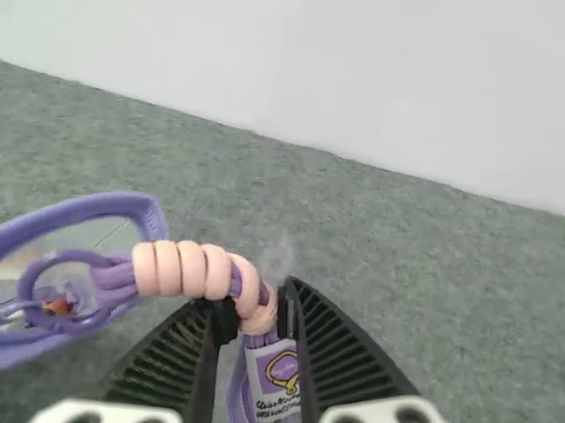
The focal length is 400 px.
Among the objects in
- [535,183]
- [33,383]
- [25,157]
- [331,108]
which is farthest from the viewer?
[535,183]

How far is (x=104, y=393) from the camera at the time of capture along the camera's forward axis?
7.4 centimetres

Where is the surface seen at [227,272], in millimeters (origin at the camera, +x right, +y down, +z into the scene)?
(-17, 17, 108)

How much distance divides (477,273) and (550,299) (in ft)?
0.297

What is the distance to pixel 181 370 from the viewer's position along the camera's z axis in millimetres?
88

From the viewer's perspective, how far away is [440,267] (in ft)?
1.416

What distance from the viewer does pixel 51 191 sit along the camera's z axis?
13.96 inches

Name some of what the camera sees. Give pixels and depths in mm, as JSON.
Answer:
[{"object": "small tag", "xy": [274, 369], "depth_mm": 126}, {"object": "pink coiled bead", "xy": [194, 269], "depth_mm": 103}]

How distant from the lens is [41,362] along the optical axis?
0.849 feet

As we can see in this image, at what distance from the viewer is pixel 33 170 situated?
14.34 inches

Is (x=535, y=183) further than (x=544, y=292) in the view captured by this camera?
Yes

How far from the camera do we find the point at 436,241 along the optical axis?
462 millimetres

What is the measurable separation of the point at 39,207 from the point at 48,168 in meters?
0.049

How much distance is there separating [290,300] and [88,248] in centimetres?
26.6

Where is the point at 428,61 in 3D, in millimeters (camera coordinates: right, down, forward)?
(151, -166, 440)

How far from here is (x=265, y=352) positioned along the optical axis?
4.92 inches

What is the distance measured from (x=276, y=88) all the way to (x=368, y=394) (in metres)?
0.432

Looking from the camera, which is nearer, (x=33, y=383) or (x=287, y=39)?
(x=33, y=383)
